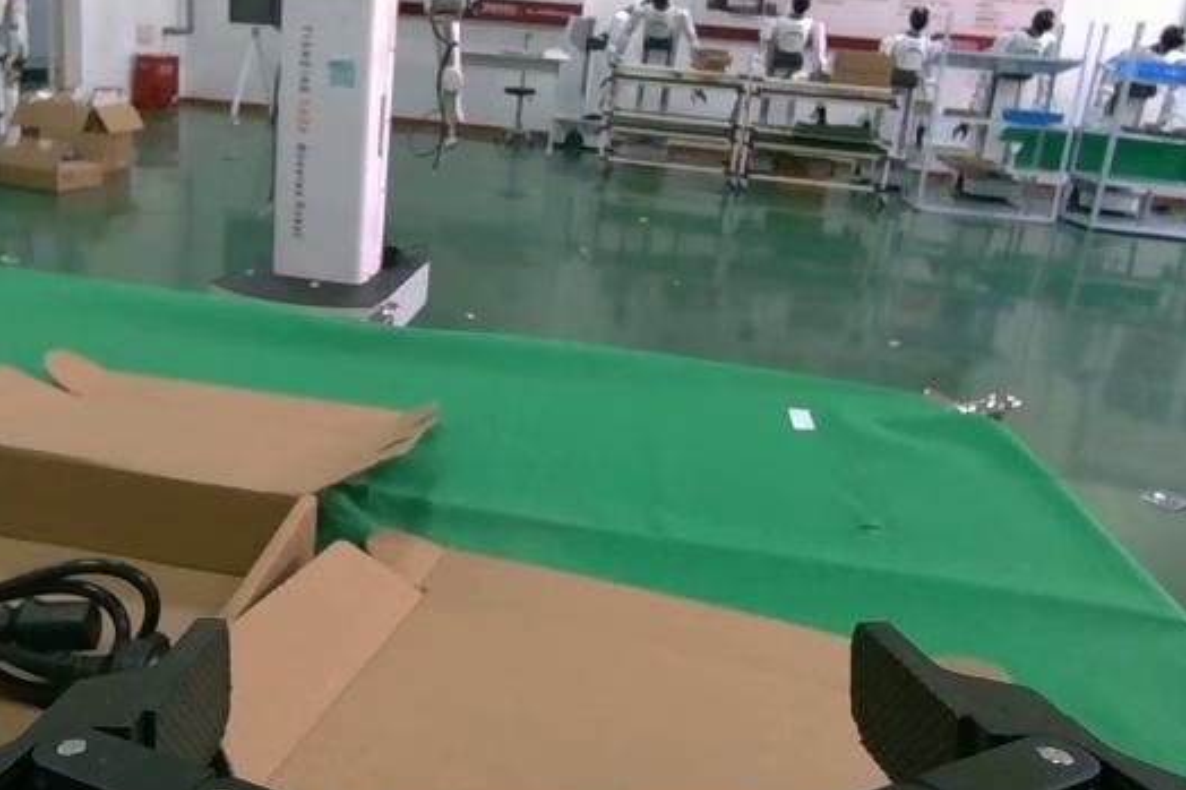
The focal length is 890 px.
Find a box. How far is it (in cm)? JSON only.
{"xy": [858, 66], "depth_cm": 589.2}
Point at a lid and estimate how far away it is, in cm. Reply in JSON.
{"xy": [204, 433], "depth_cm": 57.8}
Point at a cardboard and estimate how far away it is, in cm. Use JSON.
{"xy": [406, 675], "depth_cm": 37.7}
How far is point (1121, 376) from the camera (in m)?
3.118
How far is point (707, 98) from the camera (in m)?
6.094
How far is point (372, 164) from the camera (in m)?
2.603
